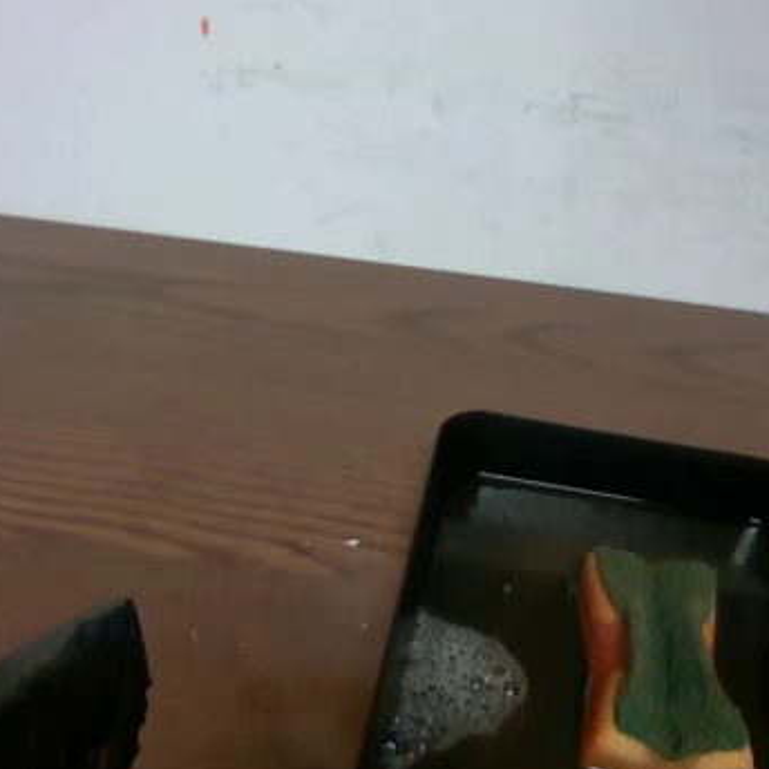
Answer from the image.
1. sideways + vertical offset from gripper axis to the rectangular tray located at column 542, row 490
Right by 4.4 cm, then down by 14.0 cm.
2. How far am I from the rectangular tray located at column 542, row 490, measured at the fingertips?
~28.1 cm.
